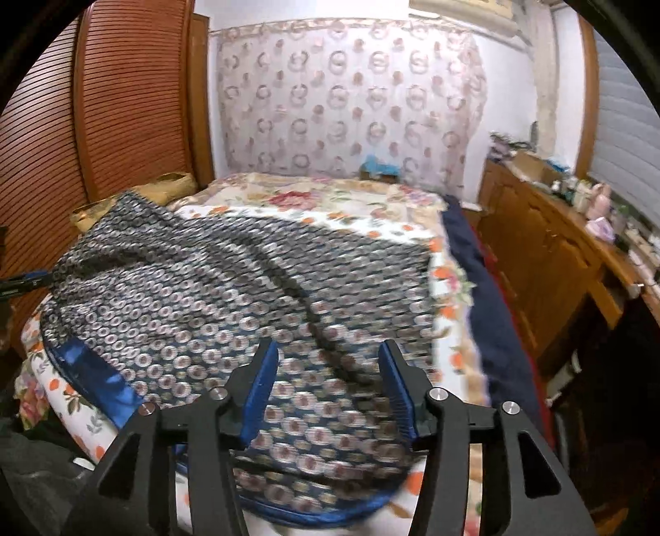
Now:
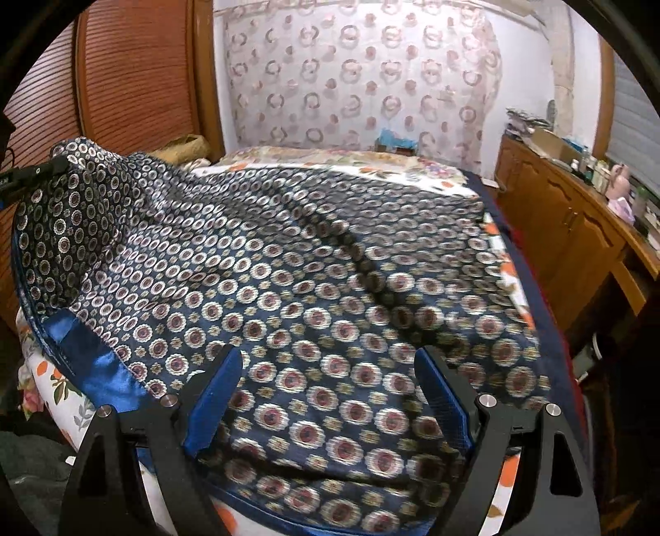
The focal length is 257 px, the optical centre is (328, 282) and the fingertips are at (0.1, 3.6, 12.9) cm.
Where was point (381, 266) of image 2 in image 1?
[323, 319]
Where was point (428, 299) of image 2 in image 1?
[352, 347]
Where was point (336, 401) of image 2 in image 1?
[280, 417]
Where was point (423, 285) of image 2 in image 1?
[353, 335]
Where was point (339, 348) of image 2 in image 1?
[287, 380]
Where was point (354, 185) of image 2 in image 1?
[316, 237]
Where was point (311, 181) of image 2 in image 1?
[280, 234]
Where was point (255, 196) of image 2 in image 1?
[233, 245]
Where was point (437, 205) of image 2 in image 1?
[389, 254]
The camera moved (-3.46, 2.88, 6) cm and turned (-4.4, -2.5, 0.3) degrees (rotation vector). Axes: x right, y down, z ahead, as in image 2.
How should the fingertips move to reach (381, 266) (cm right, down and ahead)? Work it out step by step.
Same point in image 1: (323, 319)
Lens distortion: small
With the camera's turn undone = (323, 319) rotated by (4.4, 2.5, -0.3) degrees = (334, 299)
Shift in x = 334 − 381 = -47 px
Pixels from centre = 334 − 328 = 6 px
Depth = (focal length × move right − pixels from centre × move ahead) ÷ shift = (257 × (-3.46) − 6 × 6) ÷ (-47) = (-889.22 − 36) ÷ (-47) = -925.22 ÷ (-47) = 19.7 cm
Right of the camera = (x − centre x) × depth ÷ focal length = (381 − 328) × 19.7 ÷ 257 = 4.1 cm
Down from the camera = (y − centre y) × depth ÷ focal length = (266 − 282) × 19.7 ÷ 257 = -1.2 cm
Offset = (right, down, depth) − fingertips = (4.1, -1.2, 19.7) − (0.1, 3.6, 12.9) = (4.0, -4.8, 6.8) cm
Between the fingers? no
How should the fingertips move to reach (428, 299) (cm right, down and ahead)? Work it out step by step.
Same point in image 1: (352, 347)
Lens distortion: too large to triangulate
Estimated depth ≈ 16.7 cm
Right of the camera ≈ 6.9 cm
Down from the camera ≈ 1.1 cm
Offset = (right, down, depth) − fingertips = (6.9, 1.1, 16.7) − (0.1, 3.6, 12.9) = (6.8, -2.5, 3.8) cm
Between the fingers? no
